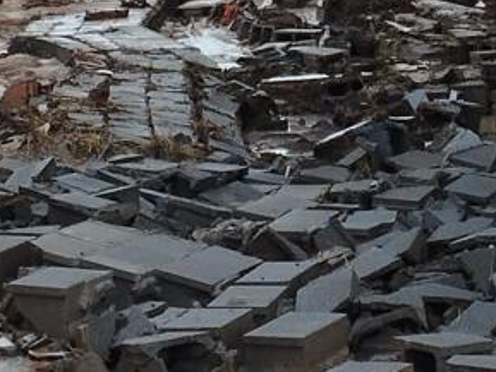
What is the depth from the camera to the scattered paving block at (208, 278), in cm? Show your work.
Edge pixels: (166, 300), (255, 257)
Actual span across the line of sight ~ 34.5 cm
Span in the image = sqrt((255 - 166)**2 + (300 - 257)**2) = 99 px
Focal length ~ 1600 px
Distance = focal length * actual span / span in the image = 1600 * 34.5 / 99 = 557.6 cm
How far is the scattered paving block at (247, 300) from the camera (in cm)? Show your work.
Edge pixels: (207, 306), (286, 287)
Actual span across the line of sight ~ 26.7 cm
Span in the image = sqrt((286 - 207)**2 + (306 - 287)**2) = 81 px
Distance = focal length * actual span / span in the image = 1600 * 26.7 / 81 = 527.4 cm
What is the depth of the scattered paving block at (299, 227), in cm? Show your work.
Edge pixels: (269, 224), (329, 227)
Actual span across the line of sight ~ 23.3 cm
Span in the image = sqrt((329 - 269)**2 + (227 - 224)**2) = 60 px
Distance = focal length * actual span / span in the image = 1600 * 23.3 / 60 = 621.3 cm
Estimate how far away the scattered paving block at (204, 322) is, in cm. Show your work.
Edge pixels: (154, 325), (252, 327)
Actual span across the line of sight ~ 31.1 cm
Span in the image = sqrt((252 - 154)**2 + (327 - 325)**2) = 98 px
Distance = focal length * actual span / span in the image = 1600 * 31.1 / 98 = 507.8 cm
